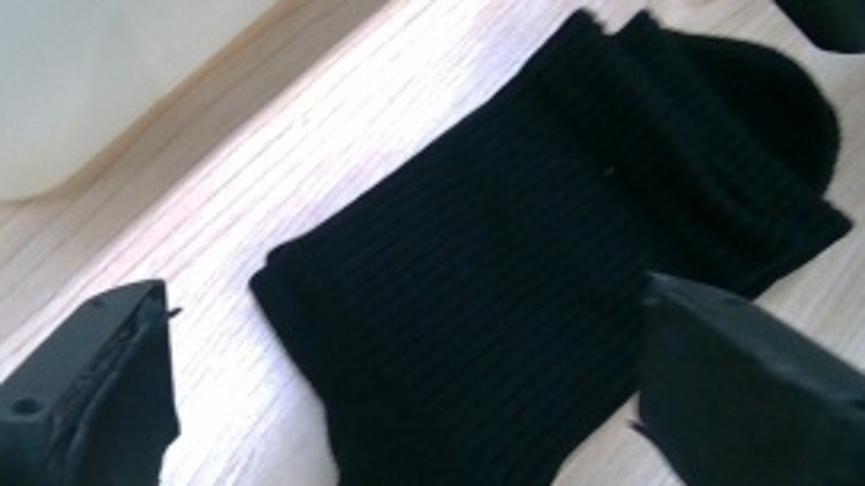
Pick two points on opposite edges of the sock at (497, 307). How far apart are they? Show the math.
Actual size ≈ 14.6 cm
Opposite edges: (338, 474), (747, 46)
Size in the image = √((747 − 338)² + (474 − 46)²) = 592 px
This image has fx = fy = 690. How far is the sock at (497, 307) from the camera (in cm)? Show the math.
Depth = focal length × actual size ÷ size in the image = 690 × 14.6 ÷ 592 = 17.0 cm
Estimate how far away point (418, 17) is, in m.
0.21
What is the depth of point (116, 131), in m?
0.19
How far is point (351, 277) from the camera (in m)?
0.17
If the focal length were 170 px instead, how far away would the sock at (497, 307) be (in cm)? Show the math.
Depth = focal length × actual size ÷ size in the image = 170 × 14.6 ÷ 592 = 4.2 cm
